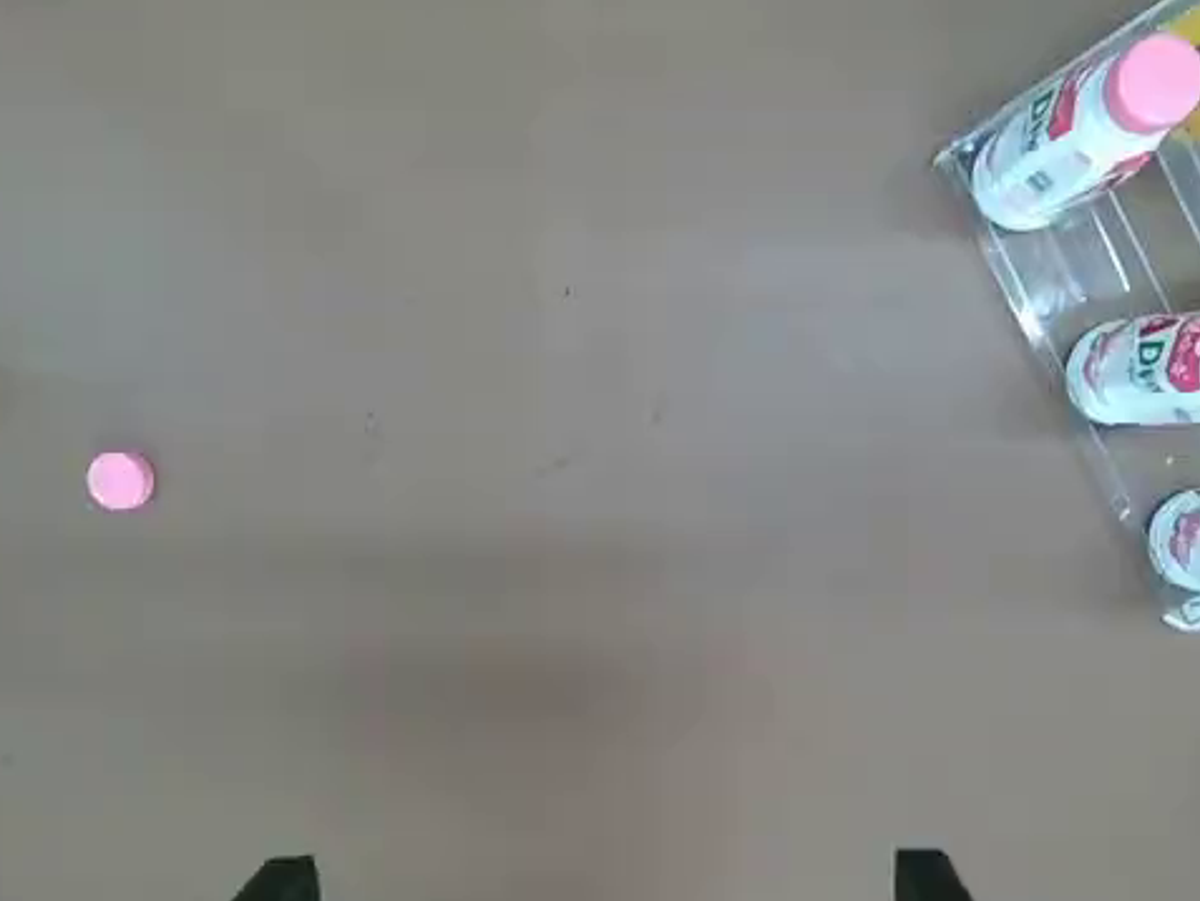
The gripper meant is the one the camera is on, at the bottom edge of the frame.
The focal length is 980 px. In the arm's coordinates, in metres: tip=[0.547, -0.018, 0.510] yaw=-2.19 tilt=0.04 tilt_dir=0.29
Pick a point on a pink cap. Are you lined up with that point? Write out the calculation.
Pink cap: at (1155, 84)
Where the gripper would land: (686, 532)
Offset right in the picture ≈ 0.214 m
Offset up in the picture ≈ 0.221 m
Picture right, in the arm's axes = (cos(yaw), sin(yaw)) = (cos(-2.19), sin(-2.19)) = (-0.580, -0.814)
Picture up, in the arm's axes = (-sin(yaw), cos(yaw)) = (0.814, -0.580)
Move = offset right × picture right + offset up × picture up = 0.214 × (-0.580, -0.814) + 0.221 × (0.814, -0.580) = (0.056, -0.302) m
Goal = tip + move = (0.547, -0.018) + (0.056, -0.302) = (0.603, -0.320) m
Length of the move = √(0.056² + (-0.302)²) = 0.307 m
Lined up (within 0.02 m)? 0.307 ≥ 0.02, so no
